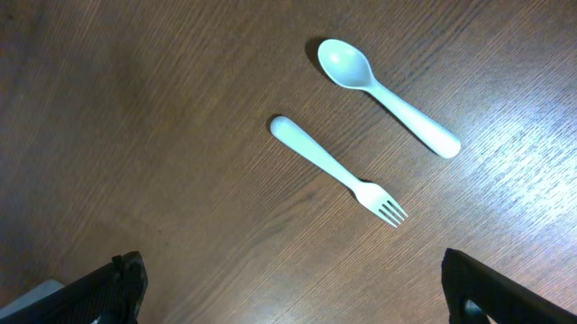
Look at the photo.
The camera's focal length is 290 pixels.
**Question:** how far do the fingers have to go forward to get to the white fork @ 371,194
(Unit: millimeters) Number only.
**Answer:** 180

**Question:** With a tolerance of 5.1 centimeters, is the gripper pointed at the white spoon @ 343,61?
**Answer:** no

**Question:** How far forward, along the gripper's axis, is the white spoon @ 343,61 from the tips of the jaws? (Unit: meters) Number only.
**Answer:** 0.199

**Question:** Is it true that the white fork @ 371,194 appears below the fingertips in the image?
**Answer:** no

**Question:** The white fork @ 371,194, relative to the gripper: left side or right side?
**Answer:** right

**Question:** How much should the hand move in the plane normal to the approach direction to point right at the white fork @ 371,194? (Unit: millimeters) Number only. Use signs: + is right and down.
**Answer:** [85, 81]

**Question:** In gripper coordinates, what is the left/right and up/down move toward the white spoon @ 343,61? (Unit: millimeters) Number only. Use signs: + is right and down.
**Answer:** [50, -44]

